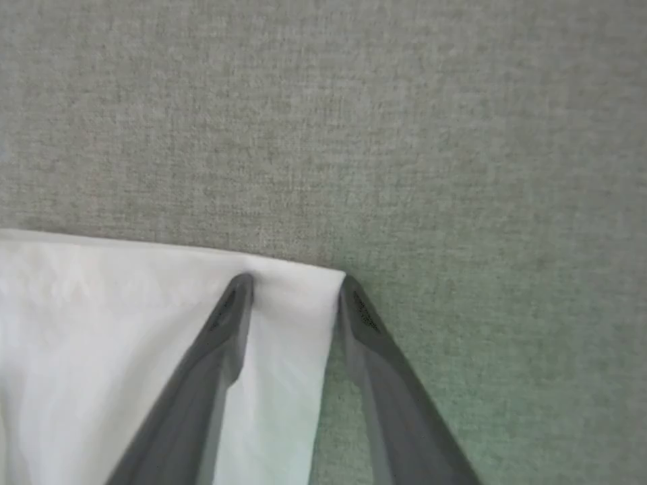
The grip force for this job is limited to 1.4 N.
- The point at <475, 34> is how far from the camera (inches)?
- It's 3.2 inches away.
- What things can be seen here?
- There is a white cloth, a pair of dark gripper fingers and a grey-green textured surface.
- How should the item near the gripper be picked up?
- Pinch it gently near its corner and lift slowly so it doesn't slip or bunch up.
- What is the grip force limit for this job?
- The grip force limit is 1.4 N.
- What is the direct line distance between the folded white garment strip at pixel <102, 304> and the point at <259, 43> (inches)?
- About 3.4 inches, straight-line.
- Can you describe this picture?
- A close-up view shows two dark gripper fingers at the corner of a piece of white fabric lying on a grey-green woven surface.
